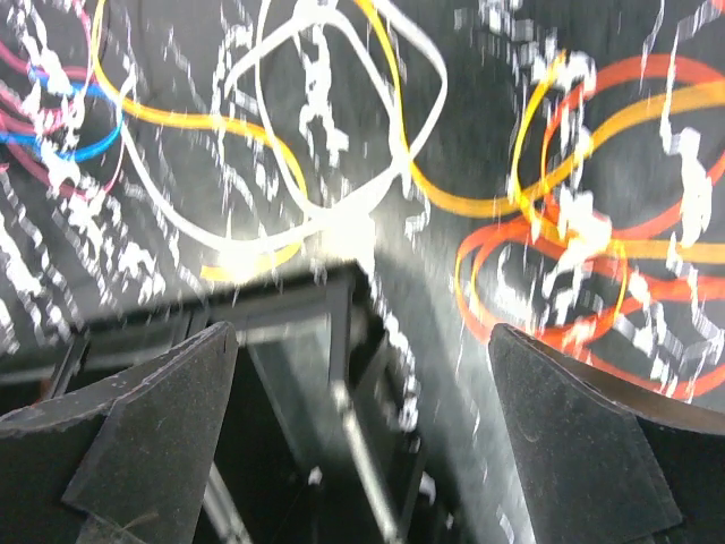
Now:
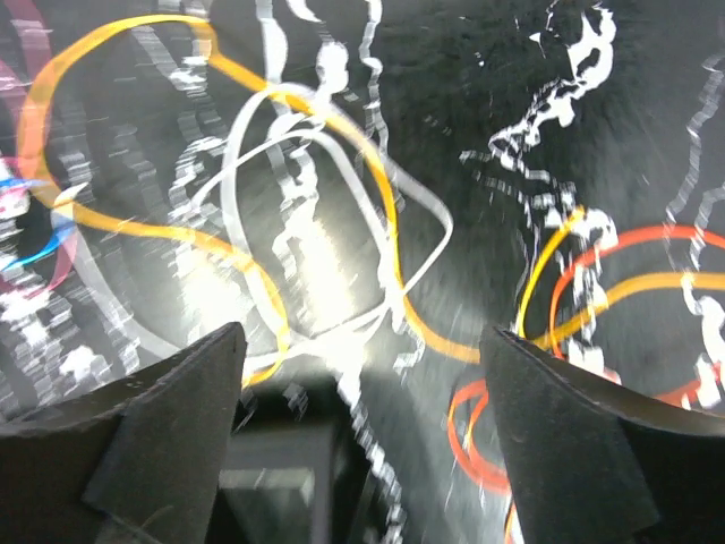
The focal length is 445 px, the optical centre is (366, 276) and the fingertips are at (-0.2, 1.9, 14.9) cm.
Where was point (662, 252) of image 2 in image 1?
[638, 87]
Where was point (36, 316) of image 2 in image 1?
[94, 219]
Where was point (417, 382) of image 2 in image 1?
[426, 245]
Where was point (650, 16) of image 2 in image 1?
out of view
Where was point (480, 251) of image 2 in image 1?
[476, 111]
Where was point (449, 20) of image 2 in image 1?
out of view
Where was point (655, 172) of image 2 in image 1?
[631, 8]
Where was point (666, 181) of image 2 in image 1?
[643, 17]
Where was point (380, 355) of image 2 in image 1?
[391, 222]
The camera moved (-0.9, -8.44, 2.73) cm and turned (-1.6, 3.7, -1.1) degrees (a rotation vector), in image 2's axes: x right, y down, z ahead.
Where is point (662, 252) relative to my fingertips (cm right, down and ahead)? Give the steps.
Match in image 1: (638, 87)
Lens distortion: small
Without the rotation = (638, 87) rotated by (1.6, -3.7, 1.1) degrees = (606, 84)
Disparity in y = 84 - 252 = -168 px
Pixels from centre = 84 - 276 = -192 px
Depth = (focal length * move down - pixels from centre * move ahead) / disparity = (445 * (-8.44) - (-192) * 2.73) / (-168) = (-3755.8 - (-524.16)) / (-168) = -3231.64 / (-168) = 19.2 cm
Right of the camera ~ 12.9 cm
Down from the camera ~ -1.1 cm
Offset = (right, down, depth) - fingertips = (12.9, -1.1, 19.2) - (-0.2, 1.9, 14.9) = (13.1, -3.0, 4.3) cm
Between the fingers? no
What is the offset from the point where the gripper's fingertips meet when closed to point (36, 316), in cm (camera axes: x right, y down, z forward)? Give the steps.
Match in image 1: (94, 219)
Lens distortion: small
Without the rotation = (94, 219) rotated by (1.6, -3.7, 1.1) degrees = (53, 198)
Disparity in y = 198 - 316 = -118 px
Pixels from centre = 198 - 276 = -78 px
Depth = (focal length * move down - pixels from centre * move ahead) / disparity = (445 * (-8.44) - (-78) * 2.73) / (-118) = (-3755.8 - (-212.94)) / (-118) = -3542.86 / (-118) = 30.0 cm
Right of the camera ~ -22.6 cm
Down from the camera ~ 2.7 cm
Offset = (right, down, depth) - fingertips = (-22.6, 2.7, 30.0) - (-0.2, 1.9, 14.9) = (-22.4, 0.8, 15.1) cm
Between the fingers? no
